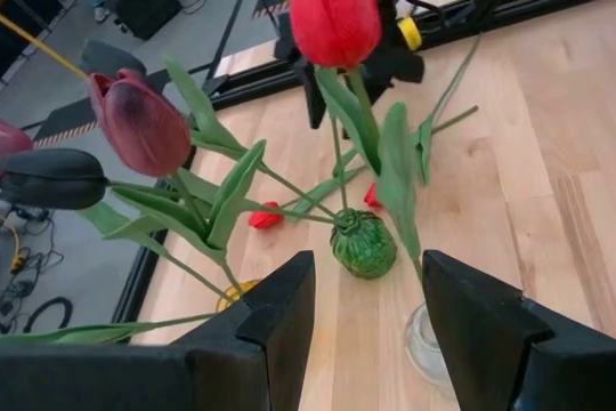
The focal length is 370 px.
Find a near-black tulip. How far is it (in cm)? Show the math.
Position in the image: (53, 178)
Endpoints: (51, 148), (51, 209)
Size in pixels = 209 − 148 = 61 px
Physical size ≈ 3.2 cm
Depth = focal length × physical size ÷ size in pixels = 370 × 3.2 ÷ 61 = 19.4 cm
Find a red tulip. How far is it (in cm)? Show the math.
Position in the image: (335, 27)
Endpoints: (292, 34), (381, 34)
Size in pixels = 381 − 292 = 89 px
Physical size ≈ 3.7 cm
Depth = focal length × physical size ÷ size in pixels = 370 × 3.7 ÷ 89 = 15.4 cm
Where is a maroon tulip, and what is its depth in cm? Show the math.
Position in the image: (140, 120)
Endpoints: (111, 144), (161, 94)
Size in pixels = √((161 − 111)² + (144 − 94)²) = 71 px
Physical size ≈ 3.0 cm
Depth = focal length × physical size ÷ size in pixels = 370 × 3.0 ÷ 71 = 15.6 cm
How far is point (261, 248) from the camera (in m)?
0.50
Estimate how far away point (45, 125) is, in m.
3.48
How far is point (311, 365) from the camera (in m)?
0.39
